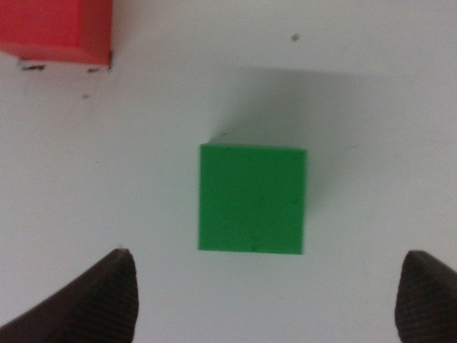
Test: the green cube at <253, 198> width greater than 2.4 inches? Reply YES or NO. NO.
